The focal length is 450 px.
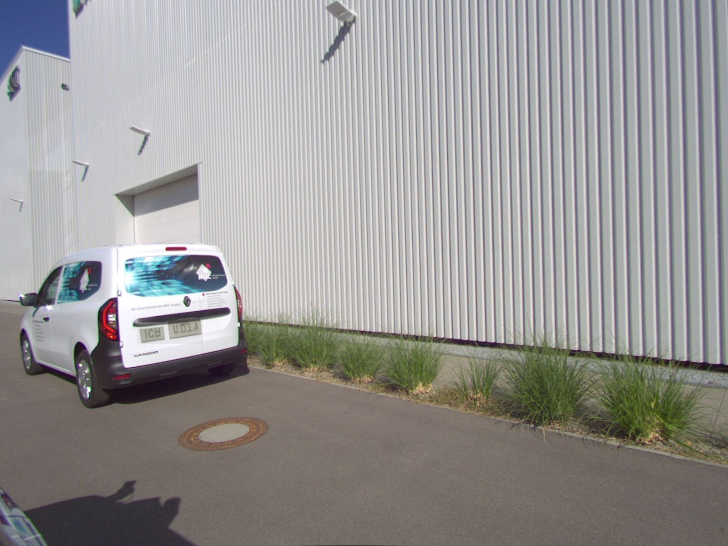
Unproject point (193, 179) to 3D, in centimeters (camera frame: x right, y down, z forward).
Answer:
(-541, -288, 1425)

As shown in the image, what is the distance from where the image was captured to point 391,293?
26.8 feet

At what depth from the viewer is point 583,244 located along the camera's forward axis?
236 inches

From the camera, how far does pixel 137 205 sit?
1720 centimetres

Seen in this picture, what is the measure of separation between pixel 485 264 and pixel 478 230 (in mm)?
535

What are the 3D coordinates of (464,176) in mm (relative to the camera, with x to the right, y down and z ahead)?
(1570, -1469, 7151)

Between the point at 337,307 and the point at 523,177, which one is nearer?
the point at 523,177

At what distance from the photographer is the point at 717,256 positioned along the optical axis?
16.7 ft

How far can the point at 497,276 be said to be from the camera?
683cm

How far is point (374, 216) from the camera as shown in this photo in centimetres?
834

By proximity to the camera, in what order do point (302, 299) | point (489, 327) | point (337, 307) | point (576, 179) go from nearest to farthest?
1. point (576, 179)
2. point (489, 327)
3. point (337, 307)
4. point (302, 299)

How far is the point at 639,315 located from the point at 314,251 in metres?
5.95

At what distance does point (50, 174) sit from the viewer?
87.0 feet

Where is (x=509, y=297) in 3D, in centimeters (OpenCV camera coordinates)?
(214, 35, 671)

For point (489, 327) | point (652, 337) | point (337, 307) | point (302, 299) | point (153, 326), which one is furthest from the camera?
point (302, 299)

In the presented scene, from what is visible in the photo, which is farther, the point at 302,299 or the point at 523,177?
the point at 302,299

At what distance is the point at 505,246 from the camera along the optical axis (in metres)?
6.73

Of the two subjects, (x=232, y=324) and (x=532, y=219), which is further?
(x=532, y=219)

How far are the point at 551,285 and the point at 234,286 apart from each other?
426 cm

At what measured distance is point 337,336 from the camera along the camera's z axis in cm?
610

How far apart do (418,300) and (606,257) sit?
2930 mm

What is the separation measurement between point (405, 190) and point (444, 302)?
200cm

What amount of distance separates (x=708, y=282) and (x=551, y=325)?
1809 mm
